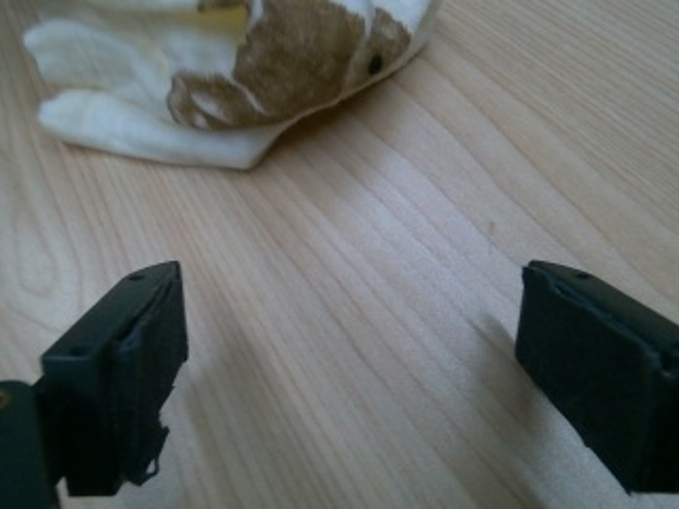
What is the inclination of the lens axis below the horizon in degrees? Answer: 62
